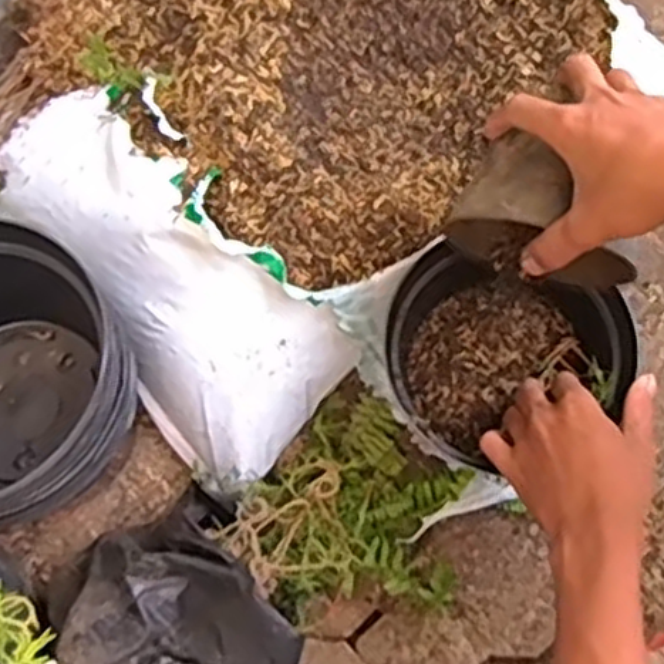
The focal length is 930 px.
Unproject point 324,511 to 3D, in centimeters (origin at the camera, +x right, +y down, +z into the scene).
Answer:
(-0.5, 12.9, 69.1)

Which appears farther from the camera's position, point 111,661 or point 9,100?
point 9,100

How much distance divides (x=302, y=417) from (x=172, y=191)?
0.629 feet

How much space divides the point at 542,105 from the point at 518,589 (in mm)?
380

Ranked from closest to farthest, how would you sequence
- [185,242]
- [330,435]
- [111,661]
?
[111,661] → [185,242] → [330,435]

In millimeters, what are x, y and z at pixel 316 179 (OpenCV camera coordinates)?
(-11, -109, 659)

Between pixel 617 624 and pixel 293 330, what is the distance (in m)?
0.307

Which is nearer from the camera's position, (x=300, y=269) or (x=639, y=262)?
(x=300, y=269)

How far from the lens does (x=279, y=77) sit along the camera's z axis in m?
0.660

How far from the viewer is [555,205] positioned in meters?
0.524

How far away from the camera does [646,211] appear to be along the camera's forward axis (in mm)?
456

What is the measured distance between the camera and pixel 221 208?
0.660 meters

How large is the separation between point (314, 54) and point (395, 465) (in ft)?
1.049

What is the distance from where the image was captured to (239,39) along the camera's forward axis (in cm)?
66.0

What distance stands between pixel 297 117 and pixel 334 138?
40 millimetres

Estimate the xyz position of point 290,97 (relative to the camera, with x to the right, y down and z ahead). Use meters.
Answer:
(-0.030, -0.171, 0.670)

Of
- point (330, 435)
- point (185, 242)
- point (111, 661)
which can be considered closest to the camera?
point (111, 661)

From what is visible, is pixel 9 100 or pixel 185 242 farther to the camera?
pixel 9 100

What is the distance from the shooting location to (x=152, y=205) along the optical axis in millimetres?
666

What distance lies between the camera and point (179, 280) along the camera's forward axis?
67.0 centimetres

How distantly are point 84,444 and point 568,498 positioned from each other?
283 mm

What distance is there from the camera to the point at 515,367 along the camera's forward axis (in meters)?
0.699

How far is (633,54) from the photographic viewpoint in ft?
2.593
